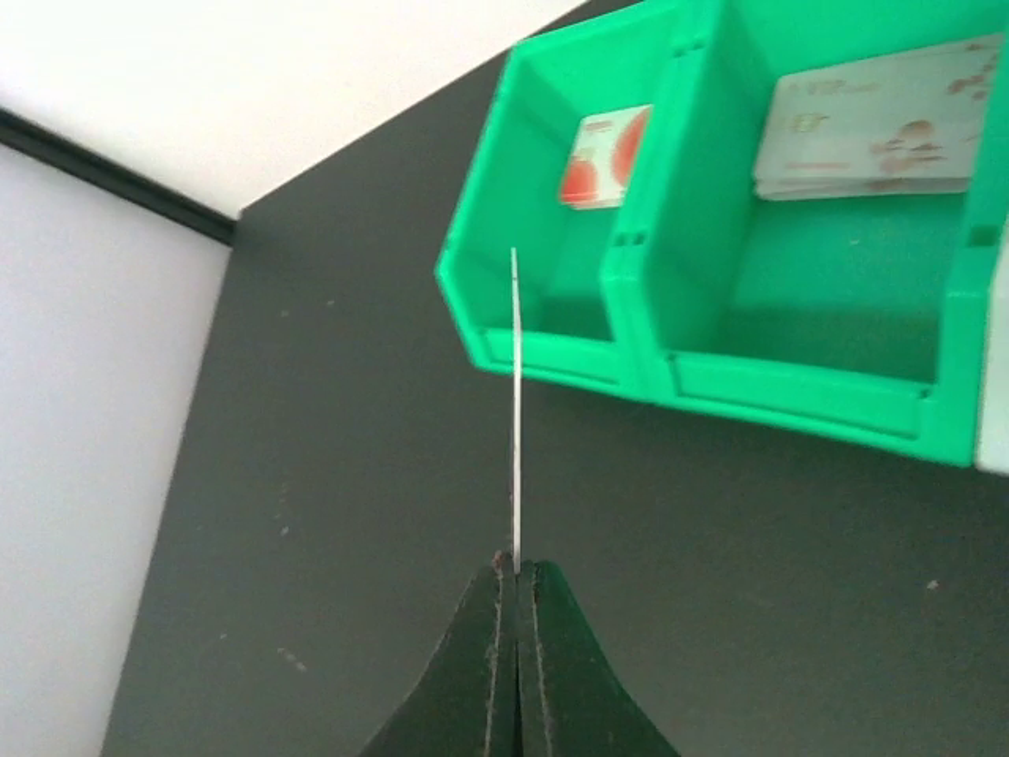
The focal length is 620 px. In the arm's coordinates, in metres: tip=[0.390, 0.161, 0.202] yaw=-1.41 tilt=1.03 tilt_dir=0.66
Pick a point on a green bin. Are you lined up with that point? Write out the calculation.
Green bin: pixel (694, 371)
Going straight down, the gripper lands at: (838, 621)
Error right in the picture ≈ -0.027 m
Error up in the picture ≈ 0.097 m
Picture right, in the arm's axes = (cos(yaw), sin(yaw)) = (cos(-1.41), sin(-1.41)) = (0.160, -0.987)
Picture up, in the arm's axes = (-sin(yaw), cos(yaw)) = (0.987, 0.160)
Move = error right * picture right + error up * picture up = -0.027 * (0.160, -0.987) + 0.097 * (0.987, 0.160) = (0.091, 0.042) m
Target = tip + move = (0.390, 0.161) + (0.091, 0.042) = (0.481, 0.203) m
Distance to move = sqrt(0.091^2 + 0.042^2) = 0.100 m
Lined up (within 0.02 m)? 0.100 >= 0.02, so no
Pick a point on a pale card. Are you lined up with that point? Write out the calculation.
Pale card: pixel (874, 134)
Going straight down, the gripper lands at: (838, 621)
Error right in the picture ≈ 0.057 m
Error up in the picture ≈ 0.188 m
Picture right, in the arm's axes = (cos(yaw), sin(yaw)) = (cos(-1.41), sin(-1.41)) = (0.160, -0.987)
Picture up, in the arm's axes = (-sin(yaw), cos(yaw)) = (0.987, 0.160)
Move = error right * picture right + error up * picture up = 0.057 * (0.160, -0.987) + 0.188 * (0.987, 0.160) = (0.195, -0.026) m
Target = tip + move = (0.390, 0.161) + (0.195, -0.026) = (0.585, 0.135) m
Distance to move = sqrt(0.195^2 + (-0.026)^2) = 0.197 m
Lined up (within 0.02 m)? 0.197 >= 0.02, so no
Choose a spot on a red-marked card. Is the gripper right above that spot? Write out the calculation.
Red-marked card: pixel (599, 158)
Going straight down, the gripper lands at: (838, 621)
Error right in the picture ≈ -0.074 m
Error up in the picture ≈ 0.254 m
Picture right, in the arm's axes = (cos(yaw), sin(yaw)) = (cos(-1.41), sin(-1.41)) = (0.160, -0.987)
Picture up, in the arm's axes = (-sin(yaw), cos(yaw)) = (0.987, 0.160)
Move = error right * picture right + error up * picture up = -0.074 * (0.160, -0.987) + 0.254 * (0.987, 0.160) = (0.239, 0.114) m
Target = tip + move = (0.390, 0.161) + (0.239, 0.114) = (0.629, 0.275) m
Distance to move = sqrt(0.239^2 + 0.114^2) = 0.265 m
Lined up (within 0.02 m)? 0.265 >= 0.02, so no
